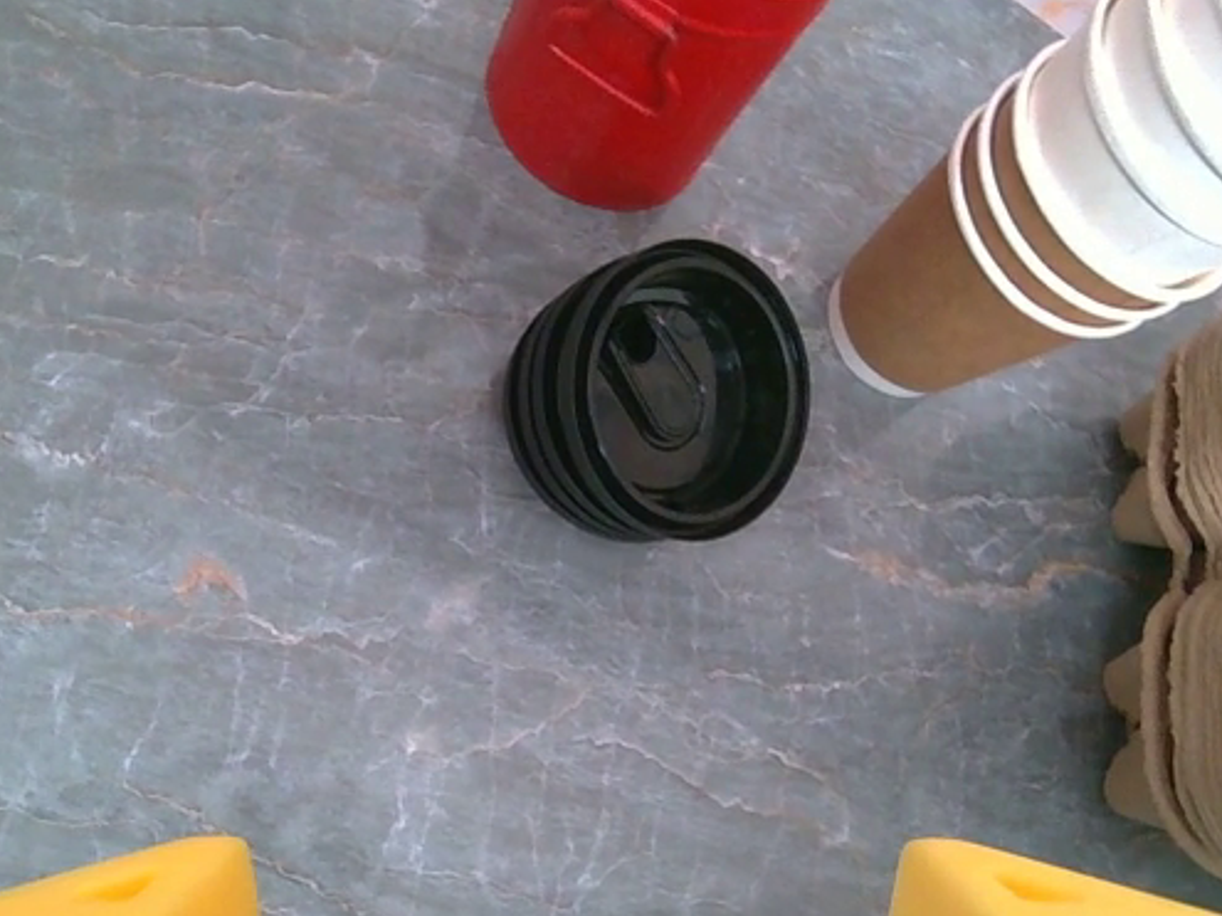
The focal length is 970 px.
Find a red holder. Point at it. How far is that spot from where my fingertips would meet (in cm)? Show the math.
Where the fingertips would meet: pixel (573, 882), depth ≈ 9.4 cm
Red holder: pixel (635, 55), depth ≈ 29.0 cm
Forward = object depth - fingertip depth = 29.0 - 9.4 = 19.6 cm
Right of the fingertips ≈ 2.1 cm
Down from the fingertips ≈ -17.5 cm
Straight-line distance = √(forward² + right² + down²) = √(19.6² + 2.1² + (-17.5)²) = 26.4 cm
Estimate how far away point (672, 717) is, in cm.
32.8
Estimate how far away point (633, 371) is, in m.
0.298
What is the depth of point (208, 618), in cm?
29.0
